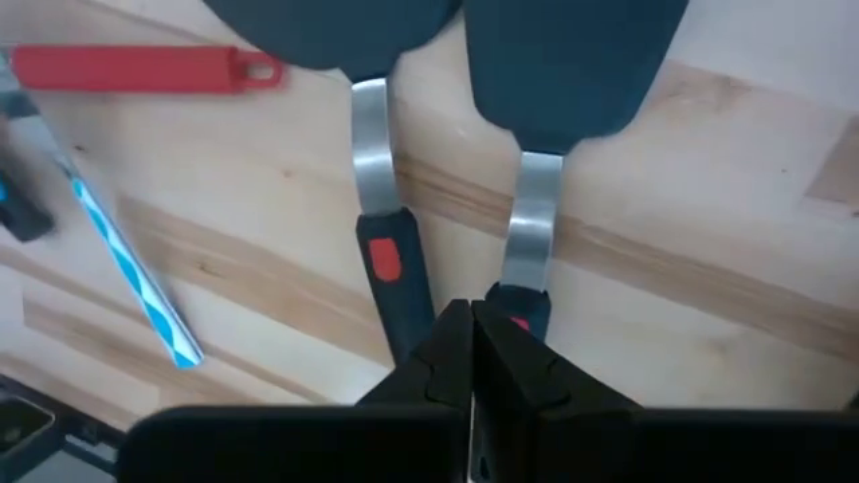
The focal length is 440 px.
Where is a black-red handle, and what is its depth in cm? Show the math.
Pixel: (389, 236)
Edges: (373, 290), (426, 279)
Span in the image = √((426 − 373)² + (290 − 279)²) = 54 px
Actual span ≈ 2.4 cm
Distance = focal length × actual span / span in the image = 440 × 2.4 / 54 = 19.6 cm
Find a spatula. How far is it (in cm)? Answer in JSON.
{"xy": [324, 34], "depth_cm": 18.4}
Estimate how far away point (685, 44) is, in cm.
15.9
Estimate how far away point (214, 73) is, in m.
0.20
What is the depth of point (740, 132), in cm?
16.3
